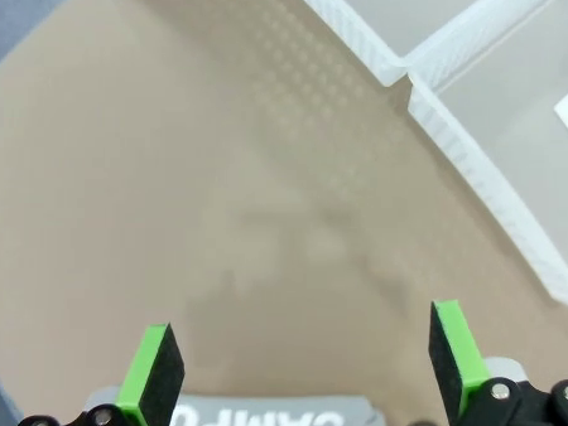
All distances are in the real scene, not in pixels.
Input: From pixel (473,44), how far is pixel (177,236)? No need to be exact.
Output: 27 cm
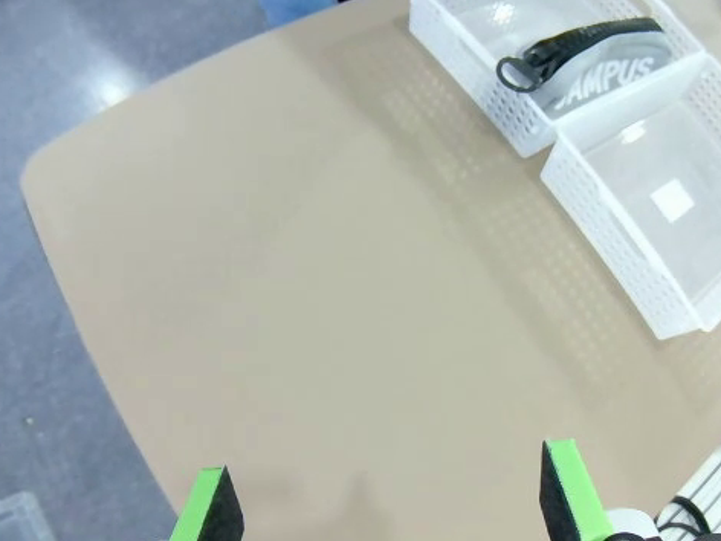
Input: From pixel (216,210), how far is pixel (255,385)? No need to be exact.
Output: 16 cm
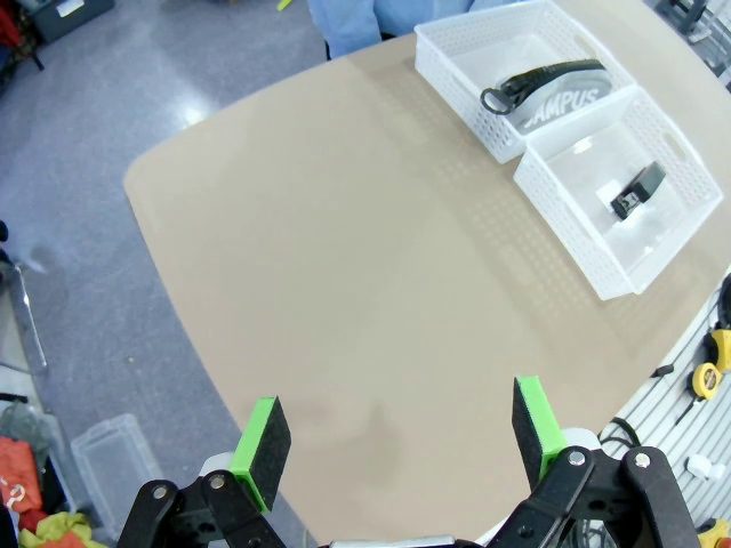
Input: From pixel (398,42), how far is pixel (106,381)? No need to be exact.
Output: 136 cm
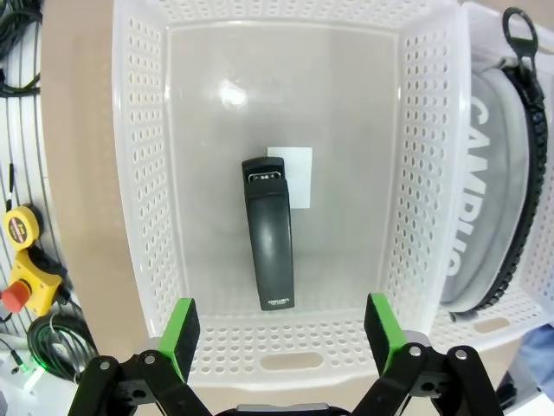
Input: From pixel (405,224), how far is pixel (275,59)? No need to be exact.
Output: 17 cm
